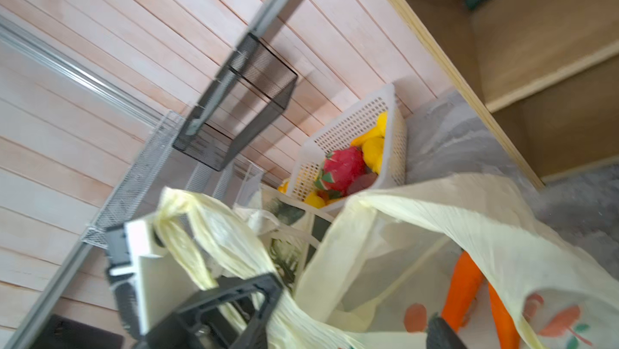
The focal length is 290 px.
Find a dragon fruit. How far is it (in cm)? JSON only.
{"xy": [343, 168], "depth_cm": 63.5}
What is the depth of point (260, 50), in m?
0.66
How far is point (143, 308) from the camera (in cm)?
21.9
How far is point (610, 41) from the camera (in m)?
0.23
